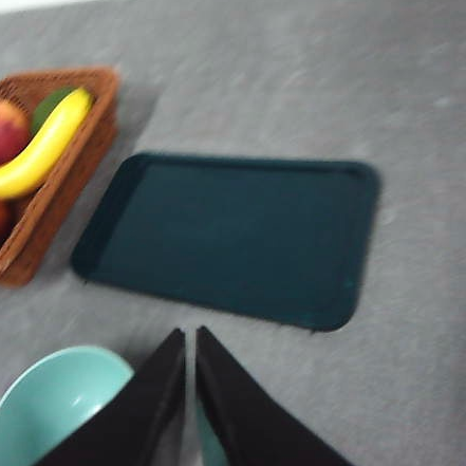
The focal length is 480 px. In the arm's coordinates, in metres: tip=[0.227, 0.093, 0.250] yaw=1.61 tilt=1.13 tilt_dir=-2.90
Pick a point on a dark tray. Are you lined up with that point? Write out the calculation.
Dark tray: pixel (233, 235)
Where the gripper would land if lowered straight down: below the picture
Gap right in the picture ≈ -0.041 m
Gap up in the picture ≈ 0.219 m
Picture right, in the arm's axes = (cos(yaw), sin(yaw)) = (cos(1.61), sin(1.61)) = (-0.039, 0.999)
Picture up, in the arm's axes = (-sin(yaw), cos(yaw)) = (-0.999, -0.039)
Move = gap right · picture right + gap up · picture up = -0.041 · (-0.039, 0.999) + 0.219 · (-0.999, -0.039) = (-0.217, -0.050) m
Target = tip + move = (0.227, 0.093) + (-0.217, -0.050) = (0.010, 0.043) m
Length of the move = √((-0.217)² + (-0.050)²) = 0.223 m
Lined up (within 0.02 m)? 0.223 ≥ 0.02, so no
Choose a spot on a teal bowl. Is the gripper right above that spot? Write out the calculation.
Teal bowl: pixel (53, 406)
Where the gripper would land if lowered straight down: below the picture
Gap right in the picture ≈ -0.189 m
Gap up in the picture ≈ 0.079 m
Picture right, in the arm's axes = (cos(yaw), sin(yaw)) = (cos(1.61), sin(1.61)) = (-0.039, 0.999)
Picture up, in the arm's axes = (-sin(yaw), cos(yaw)) = (-0.999, -0.039)
Move = gap right · picture right + gap up · picture up = -0.189 · (-0.039, 0.999) + 0.079 · (-0.999, -0.039) = (-0.072, -0.192) m
Target = tip + move = (0.227, 0.093) + (-0.072, -0.192) = (0.155, -0.099) m
Length of the move = √((-0.072)² + (-0.192)²) = 0.205 m
Lined up (within 0.02 m)? 0.205 ≥ 0.02, so no
